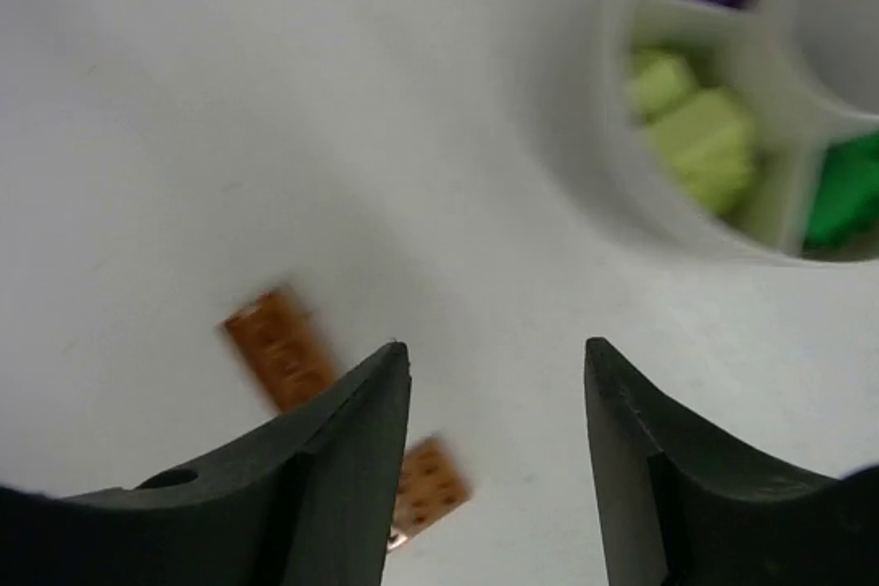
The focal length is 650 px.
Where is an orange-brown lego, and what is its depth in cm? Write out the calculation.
Pixel: (272, 332)
Opposite edges: (251, 370), (311, 330)
Span in the image = √((311 - 251)² + (370 - 330)²) = 72 px
Real span ≈ 3.2 cm
Depth = focal length × real span / span in the image = 650 × 3.2 / 72 = 28.9 cm
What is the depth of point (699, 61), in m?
0.226
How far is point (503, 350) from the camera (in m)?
0.300
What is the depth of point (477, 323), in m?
0.300
